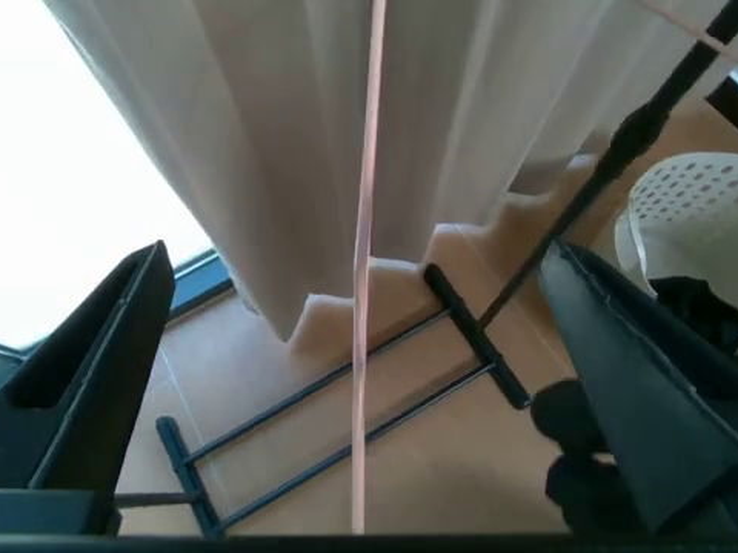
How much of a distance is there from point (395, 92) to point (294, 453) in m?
0.829

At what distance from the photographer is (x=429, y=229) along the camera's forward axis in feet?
3.575

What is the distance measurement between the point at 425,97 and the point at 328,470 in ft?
2.718

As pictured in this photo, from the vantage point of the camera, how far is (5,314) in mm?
1004

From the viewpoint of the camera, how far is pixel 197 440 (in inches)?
45.13

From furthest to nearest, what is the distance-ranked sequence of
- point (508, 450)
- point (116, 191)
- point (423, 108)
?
point (508, 450), point (116, 191), point (423, 108)

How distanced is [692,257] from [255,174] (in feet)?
3.454

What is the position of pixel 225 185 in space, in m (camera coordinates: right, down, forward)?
(-0.178, -0.113, 0.604)

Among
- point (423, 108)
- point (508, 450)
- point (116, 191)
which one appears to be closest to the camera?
point (423, 108)

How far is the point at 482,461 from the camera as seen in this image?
44.53 inches

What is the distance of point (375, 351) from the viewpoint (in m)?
1.189

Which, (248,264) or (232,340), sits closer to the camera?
(248,264)

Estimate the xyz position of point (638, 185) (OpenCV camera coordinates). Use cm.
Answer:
(57.0, -19.6, 111.9)

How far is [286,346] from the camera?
1.213 m

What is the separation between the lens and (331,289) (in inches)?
46.46

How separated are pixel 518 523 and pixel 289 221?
80.8cm

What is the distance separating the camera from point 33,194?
31.10 inches

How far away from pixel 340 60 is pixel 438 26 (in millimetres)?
125

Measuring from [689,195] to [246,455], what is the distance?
1.145 metres

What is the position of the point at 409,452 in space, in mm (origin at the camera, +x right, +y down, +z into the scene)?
(87, 394, 1135)

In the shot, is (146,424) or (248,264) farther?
(146,424)

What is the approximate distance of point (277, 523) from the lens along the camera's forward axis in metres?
1.084

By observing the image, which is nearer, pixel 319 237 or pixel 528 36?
pixel 528 36
